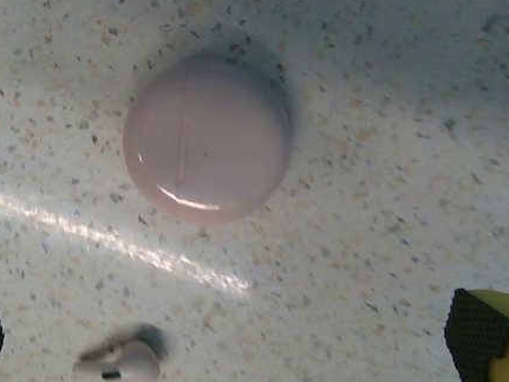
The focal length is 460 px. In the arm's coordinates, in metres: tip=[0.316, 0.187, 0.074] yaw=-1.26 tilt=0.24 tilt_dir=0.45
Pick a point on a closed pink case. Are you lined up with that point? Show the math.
Closed pink case: pixel (208, 141)
Where the gripper would land: (227, 221)
Error right in the image: about -0.005 m
Error up in the image: about 0.025 m
Image right, in the arm's axes = (cos(yaw), sin(yaw)) = (cos(-1.26), sin(-1.26)) = (0.306, -0.952)
Image up, in the arm's axes = (-sin(yaw), cos(yaw)) = (0.952, 0.306)
Move = error right * image right + error up * image up = -0.005 * (0.306, -0.952) + 0.025 * (0.952, 0.306) = (0.022, 0.012) m
Goal = tip + move = (0.316, 0.187) + (0.022, 0.012) = (0.338, 0.199) m
Length of the move = sqrt(0.022^2 + 0.012^2) = 0.025 m
Lined up (within 0.02 m)? 0.025 >= 0.02, so no
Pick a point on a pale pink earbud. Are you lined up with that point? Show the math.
Pale pink earbud: pixel (121, 363)
Where the gripper would land: (227, 221)
Error right in the image: about -0.037 m
Error up in the image: about -0.056 m
Image right, in the arm's axes = (cos(yaw), sin(yaw)) = (cos(-1.26), sin(-1.26)) = (0.306, -0.952)
Image up, in the arm's axes = (-sin(yaw), cos(yaw)) = (0.952, 0.306)
Move = error right * image right + error up * image up = -0.037 * (0.306, -0.952) + (-0.056) * (0.952, 0.306) = (-0.065, 0.018) m
Goal = tip + move = (0.316, 0.187) + (-0.065, 0.018) = (0.251, 0.205) m
Length of the move = sqrt((-0.065)^2 + 0.018^2) = 0.067 m
Lined up (within 0.02 m)? 0.067 >= 0.02, so no
